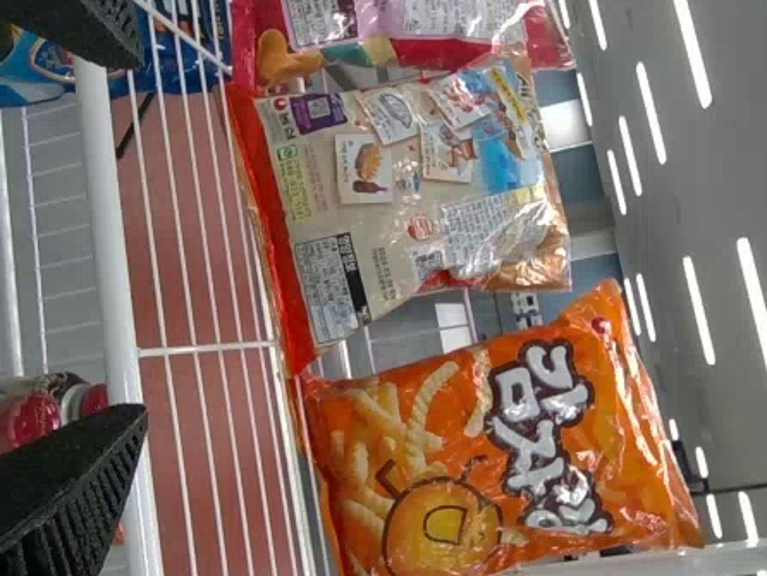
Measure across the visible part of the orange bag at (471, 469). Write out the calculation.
True size ~ 21.3 cm
Edges: (329, 514), (659, 411)
Apparent size = sqrt((659 - 329)**2 + (514 - 411)**2) = 346 px
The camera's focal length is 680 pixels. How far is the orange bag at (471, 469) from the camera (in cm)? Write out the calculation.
Depth = focal length * true size / apparent size = 680 * 21.3 / 346 = 41.9 cm
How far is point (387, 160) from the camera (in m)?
0.384
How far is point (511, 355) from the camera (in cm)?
41.4
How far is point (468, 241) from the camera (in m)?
0.398
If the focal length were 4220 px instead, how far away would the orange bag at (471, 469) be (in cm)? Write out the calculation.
Depth = focal length * true size / apparent size = 4220 * 21.3 / 346 = 259.8 cm
